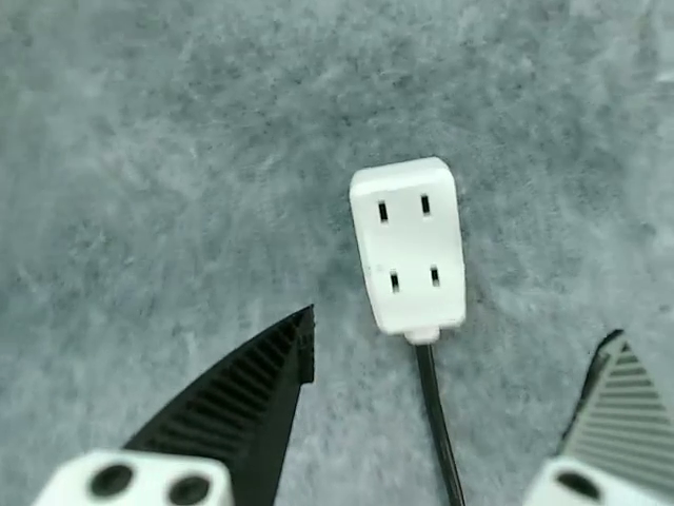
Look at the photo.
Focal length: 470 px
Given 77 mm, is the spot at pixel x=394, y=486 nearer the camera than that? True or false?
False.

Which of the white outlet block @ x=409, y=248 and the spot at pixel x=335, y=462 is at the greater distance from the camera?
spot at pixel x=335, y=462

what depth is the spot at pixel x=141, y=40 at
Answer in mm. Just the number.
153

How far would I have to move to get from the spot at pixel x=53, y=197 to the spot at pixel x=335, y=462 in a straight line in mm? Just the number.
140

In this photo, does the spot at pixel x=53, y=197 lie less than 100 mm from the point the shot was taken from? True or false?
False.

